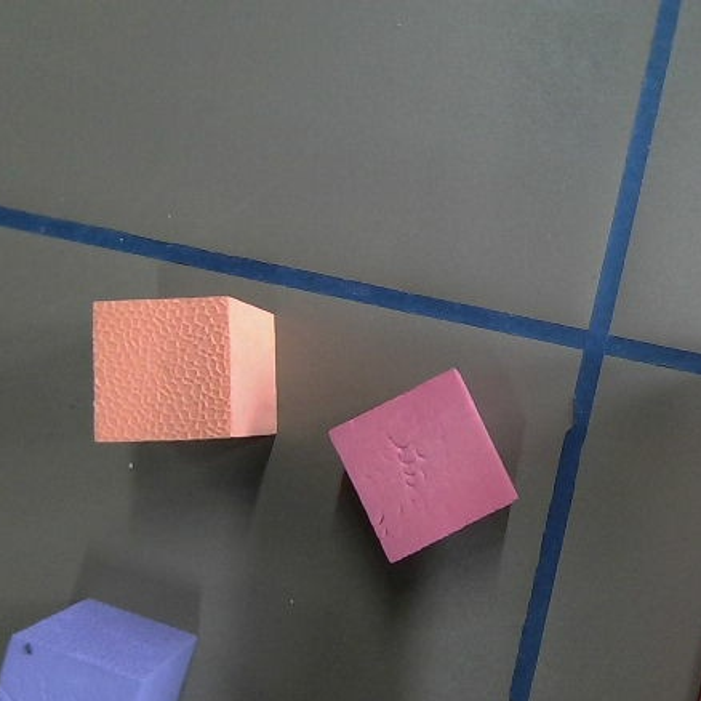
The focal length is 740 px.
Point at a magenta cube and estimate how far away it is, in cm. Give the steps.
Pixel: (423, 485)
Opposite edges: (392, 401), (456, 531)
Size in pixels = √((456 - 392)² + (531 - 401)²) = 145 px
Actual size ≈ 6.1 cm
Distance from the camera = focal length × actual size / size in pixels = 740 × 6.1 / 145 = 31.1 cm
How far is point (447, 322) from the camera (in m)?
0.368
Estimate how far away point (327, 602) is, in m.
0.368
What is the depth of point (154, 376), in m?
0.313
